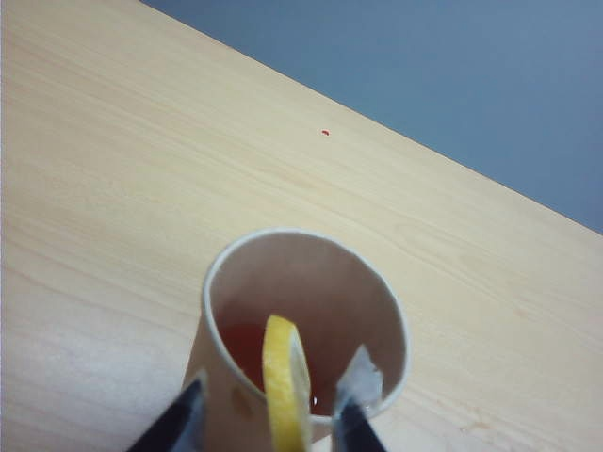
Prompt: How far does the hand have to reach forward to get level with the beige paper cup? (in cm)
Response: 8.1

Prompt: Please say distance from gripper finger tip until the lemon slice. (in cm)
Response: 0.9

